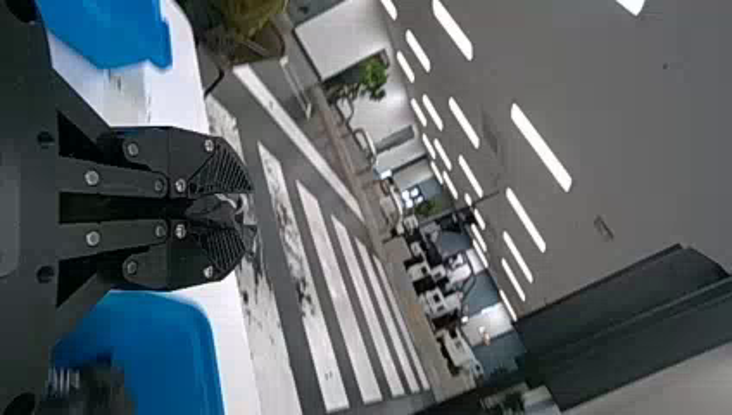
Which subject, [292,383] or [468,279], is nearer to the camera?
[292,383]

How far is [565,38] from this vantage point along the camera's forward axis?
3.122 meters

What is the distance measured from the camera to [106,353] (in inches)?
10.91

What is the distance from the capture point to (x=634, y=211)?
330.5 cm

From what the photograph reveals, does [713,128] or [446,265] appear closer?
[713,128]

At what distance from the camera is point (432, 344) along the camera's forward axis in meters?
7.180

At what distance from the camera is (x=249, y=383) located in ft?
1.476

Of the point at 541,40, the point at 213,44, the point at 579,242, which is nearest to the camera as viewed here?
the point at 213,44

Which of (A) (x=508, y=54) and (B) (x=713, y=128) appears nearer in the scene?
(B) (x=713, y=128)

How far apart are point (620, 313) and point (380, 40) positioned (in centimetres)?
749.2

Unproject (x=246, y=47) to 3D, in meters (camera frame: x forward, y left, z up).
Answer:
(2.042, 0.689, 0.866)

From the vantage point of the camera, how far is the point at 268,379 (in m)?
1.861

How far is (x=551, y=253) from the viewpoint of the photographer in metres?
6.020

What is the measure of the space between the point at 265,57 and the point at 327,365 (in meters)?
2.031

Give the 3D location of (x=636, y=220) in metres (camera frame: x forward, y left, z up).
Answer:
(3.330, -2.367, -0.131)

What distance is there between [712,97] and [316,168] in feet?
13.839

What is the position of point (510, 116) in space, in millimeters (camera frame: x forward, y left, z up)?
(5033, -1861, 1199)

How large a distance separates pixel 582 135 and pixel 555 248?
104.65 inches

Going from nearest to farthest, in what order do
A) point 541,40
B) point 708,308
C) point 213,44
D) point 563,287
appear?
point 708,308 → point 213,44 → point 541,40 → point 563,287

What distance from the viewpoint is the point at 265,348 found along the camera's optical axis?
1.968 meters

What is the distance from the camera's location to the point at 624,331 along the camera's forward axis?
4.109ft

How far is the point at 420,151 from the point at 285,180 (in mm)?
5166

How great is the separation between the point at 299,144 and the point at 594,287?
420.3 centimetres
